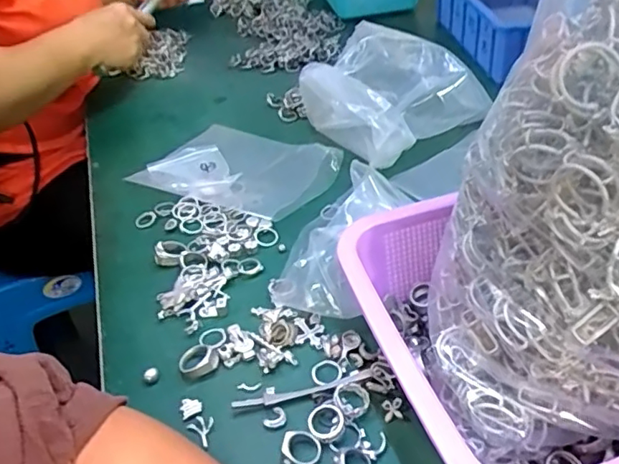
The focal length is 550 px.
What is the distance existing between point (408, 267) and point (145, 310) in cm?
21.2

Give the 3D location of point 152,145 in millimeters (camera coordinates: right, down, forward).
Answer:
(-185, -102, 662)

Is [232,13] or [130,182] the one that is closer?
[130,182]

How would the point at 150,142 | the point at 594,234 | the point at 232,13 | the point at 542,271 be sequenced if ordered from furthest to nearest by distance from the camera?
the point at 232,13 > the point at 150,142 > the point at 542,271 > the point at 594,234

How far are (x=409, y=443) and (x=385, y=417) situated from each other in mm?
23

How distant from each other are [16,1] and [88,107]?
0.16m

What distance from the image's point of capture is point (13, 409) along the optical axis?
0.26m

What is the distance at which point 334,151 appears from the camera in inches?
23.09

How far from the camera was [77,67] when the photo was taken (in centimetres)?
70.9

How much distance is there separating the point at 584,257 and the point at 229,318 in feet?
0.94

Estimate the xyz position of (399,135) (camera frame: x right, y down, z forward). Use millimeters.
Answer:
(91, -96, 552)

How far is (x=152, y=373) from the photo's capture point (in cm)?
39.9

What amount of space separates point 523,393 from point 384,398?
10.9cm

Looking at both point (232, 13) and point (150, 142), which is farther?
point (232, 13)

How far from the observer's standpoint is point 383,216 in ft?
1.29

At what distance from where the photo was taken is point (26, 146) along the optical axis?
743 mm

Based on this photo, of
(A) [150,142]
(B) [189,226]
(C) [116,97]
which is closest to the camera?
(B) [189,226]

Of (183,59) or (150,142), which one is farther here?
(183,59)

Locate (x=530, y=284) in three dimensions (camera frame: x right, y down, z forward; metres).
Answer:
(0.103, 0.024, 0.255)

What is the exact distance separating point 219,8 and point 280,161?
0.55m

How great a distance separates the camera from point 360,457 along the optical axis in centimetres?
34.0

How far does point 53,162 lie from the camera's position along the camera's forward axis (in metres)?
0.77

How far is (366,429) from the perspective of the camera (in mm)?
355
